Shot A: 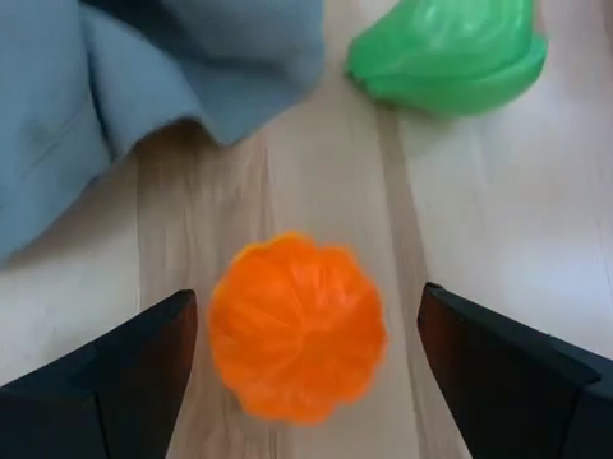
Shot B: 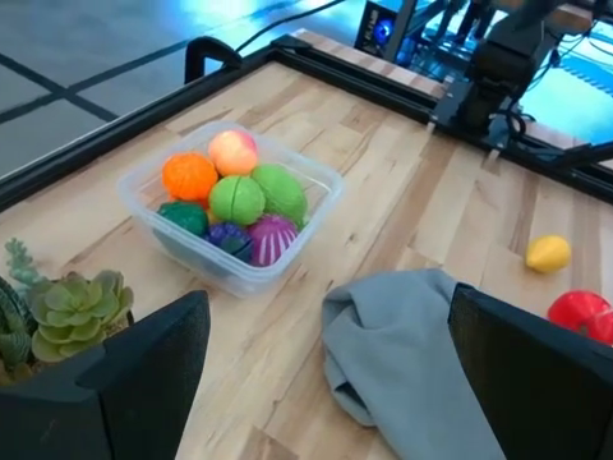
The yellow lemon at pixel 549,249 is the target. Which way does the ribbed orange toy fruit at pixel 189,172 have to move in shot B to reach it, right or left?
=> Right
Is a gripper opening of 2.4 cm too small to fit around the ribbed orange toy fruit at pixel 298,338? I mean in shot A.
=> Yes
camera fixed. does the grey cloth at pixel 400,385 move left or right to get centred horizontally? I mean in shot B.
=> Left
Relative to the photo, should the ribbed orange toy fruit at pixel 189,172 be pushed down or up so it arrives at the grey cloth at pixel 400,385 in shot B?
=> Down
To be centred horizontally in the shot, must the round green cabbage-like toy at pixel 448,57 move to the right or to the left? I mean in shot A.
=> Left
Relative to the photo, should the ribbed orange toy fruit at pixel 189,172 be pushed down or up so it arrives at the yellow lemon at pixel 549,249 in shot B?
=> Down
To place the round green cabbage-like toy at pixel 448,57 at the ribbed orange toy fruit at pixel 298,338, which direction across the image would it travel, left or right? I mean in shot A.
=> Left
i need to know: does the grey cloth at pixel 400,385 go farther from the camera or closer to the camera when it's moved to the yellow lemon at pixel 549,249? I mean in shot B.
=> Farther
